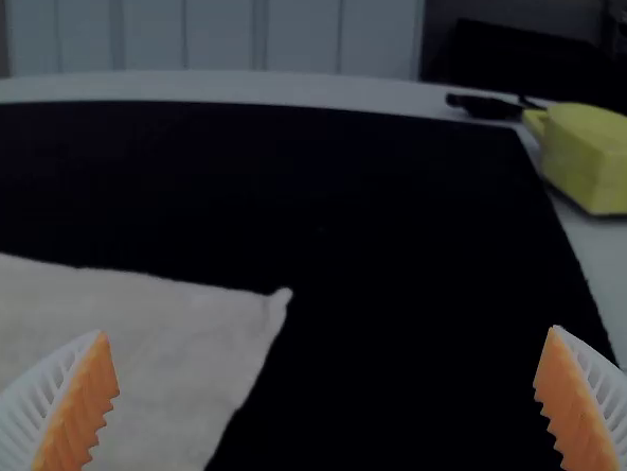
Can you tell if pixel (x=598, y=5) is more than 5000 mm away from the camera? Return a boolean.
False
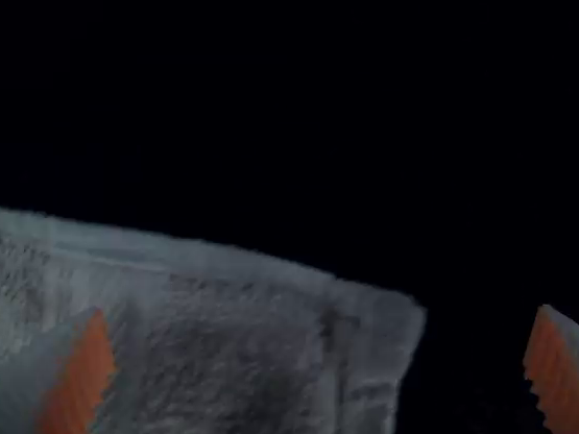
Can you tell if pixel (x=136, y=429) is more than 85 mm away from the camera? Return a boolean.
True
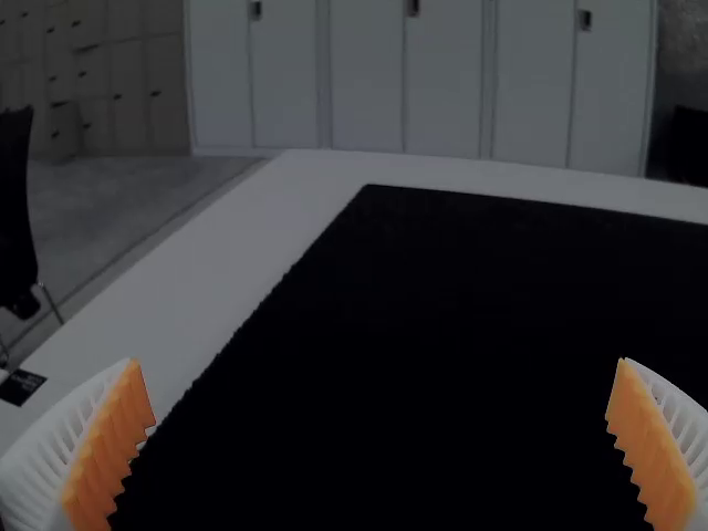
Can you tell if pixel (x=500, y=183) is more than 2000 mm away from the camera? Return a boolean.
False
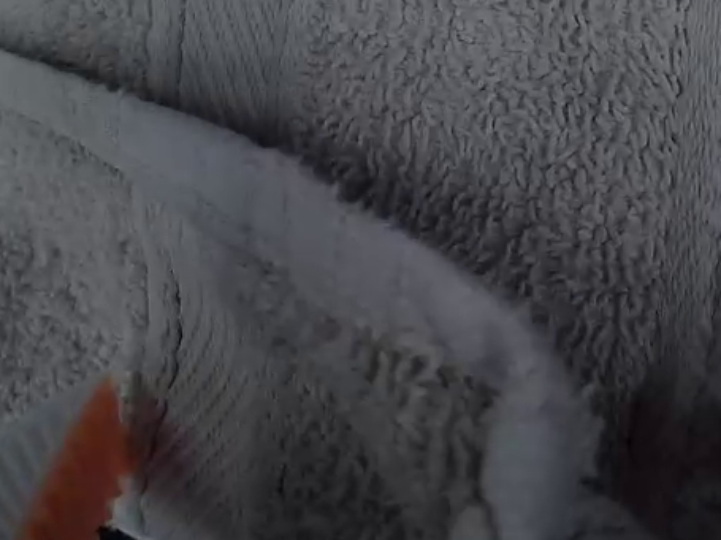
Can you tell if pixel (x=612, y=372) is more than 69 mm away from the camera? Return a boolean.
True
